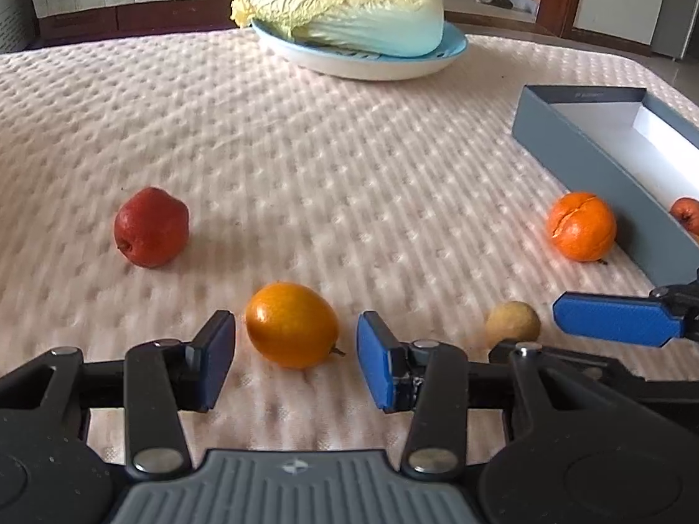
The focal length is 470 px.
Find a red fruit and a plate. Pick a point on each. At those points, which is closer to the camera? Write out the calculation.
Red fruit: pixel (150, 223), depth ≈ 19.9 cm
Plate: pixel (341, 63), depth ≈ 34.8 cm
Compare the depths: 19.9 < 34.8
Closer: red fruit
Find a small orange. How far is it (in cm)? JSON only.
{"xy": [579, 220], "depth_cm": 21.2}
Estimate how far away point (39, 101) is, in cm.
33.4
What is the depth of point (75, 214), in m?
0.235
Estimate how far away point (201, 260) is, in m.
0.216
